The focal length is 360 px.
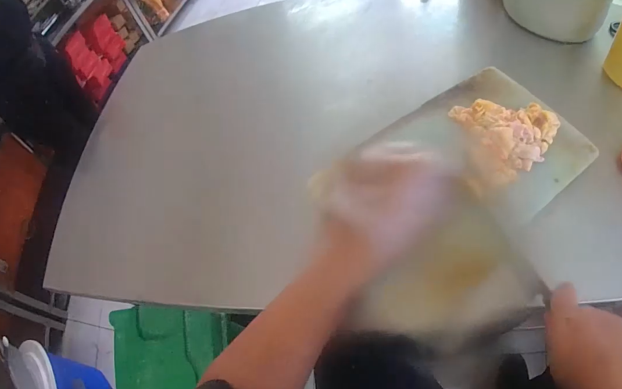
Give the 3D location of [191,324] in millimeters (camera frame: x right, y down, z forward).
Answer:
(-281, 272, 729)

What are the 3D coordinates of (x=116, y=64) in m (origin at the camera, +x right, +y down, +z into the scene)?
(-1.663, -1.075, 2.496)

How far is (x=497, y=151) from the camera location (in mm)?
400

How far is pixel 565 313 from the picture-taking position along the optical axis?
0.244 metres

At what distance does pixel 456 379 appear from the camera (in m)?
0.945

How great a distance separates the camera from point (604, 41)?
47.5 cm

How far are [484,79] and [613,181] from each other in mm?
251

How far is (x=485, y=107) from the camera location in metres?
0.436

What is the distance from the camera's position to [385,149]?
0.457 m

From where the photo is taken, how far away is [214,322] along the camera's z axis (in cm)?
73.5

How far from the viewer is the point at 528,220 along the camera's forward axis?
0.380 meters

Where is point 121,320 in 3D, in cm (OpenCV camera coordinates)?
(-51.6, 29.1, 79.5)

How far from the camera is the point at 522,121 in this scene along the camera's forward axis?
1.325 ft
